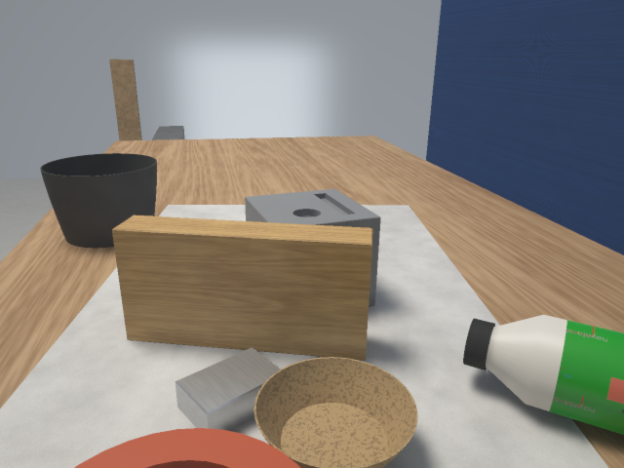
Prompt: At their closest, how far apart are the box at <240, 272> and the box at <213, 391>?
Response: Roughly 2.3 cm

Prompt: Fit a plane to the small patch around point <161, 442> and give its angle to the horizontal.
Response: Roughly 0 degrees

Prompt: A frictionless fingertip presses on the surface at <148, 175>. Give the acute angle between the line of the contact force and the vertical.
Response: Roughly 85 degrees

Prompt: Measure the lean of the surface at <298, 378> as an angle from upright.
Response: Roughly 28 degrees

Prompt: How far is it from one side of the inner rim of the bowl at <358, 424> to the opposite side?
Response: Roughly 8.1 cm

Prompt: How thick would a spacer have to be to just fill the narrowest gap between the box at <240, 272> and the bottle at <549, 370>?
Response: Roughly 6.3 cm

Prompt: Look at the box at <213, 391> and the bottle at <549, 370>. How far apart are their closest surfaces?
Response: Roughly 10.9 cm

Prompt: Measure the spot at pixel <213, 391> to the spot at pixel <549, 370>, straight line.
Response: Roughly 18.6 cm

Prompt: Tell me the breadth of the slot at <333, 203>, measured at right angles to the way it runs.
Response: Roughly 1.1 cm

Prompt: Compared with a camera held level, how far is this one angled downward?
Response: Roughly 20 degrees

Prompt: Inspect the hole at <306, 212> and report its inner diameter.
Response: Roughly 2.3 cm

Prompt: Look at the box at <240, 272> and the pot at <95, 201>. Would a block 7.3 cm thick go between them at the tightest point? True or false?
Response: True

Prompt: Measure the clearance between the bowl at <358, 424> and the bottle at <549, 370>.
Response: Roughly 5.5 cm

